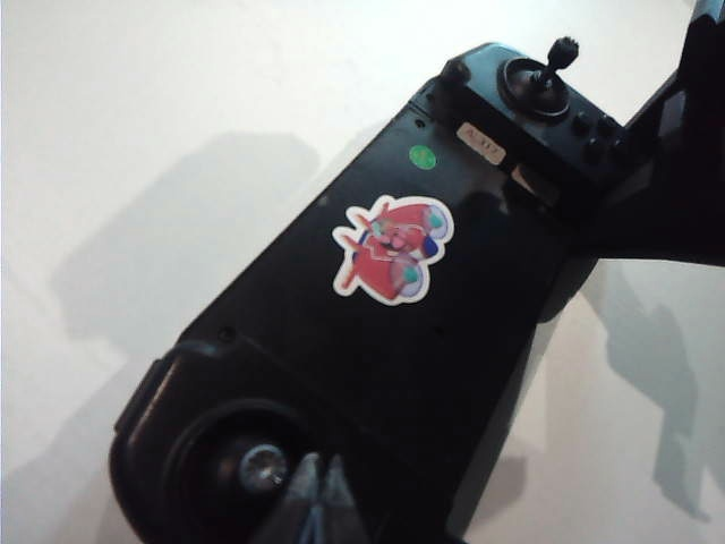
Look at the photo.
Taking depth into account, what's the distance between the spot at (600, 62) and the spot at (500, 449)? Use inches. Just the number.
9.7
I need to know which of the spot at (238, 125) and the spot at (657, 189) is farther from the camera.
spot at (238, 125)
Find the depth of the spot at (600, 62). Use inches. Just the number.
12.2
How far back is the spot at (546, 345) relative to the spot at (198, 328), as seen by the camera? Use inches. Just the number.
3.0
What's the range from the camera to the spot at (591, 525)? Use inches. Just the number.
7.2
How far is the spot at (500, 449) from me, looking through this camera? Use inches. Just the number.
7.1
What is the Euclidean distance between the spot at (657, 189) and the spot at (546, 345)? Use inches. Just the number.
2.9
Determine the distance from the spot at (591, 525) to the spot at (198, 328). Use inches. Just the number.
6.0
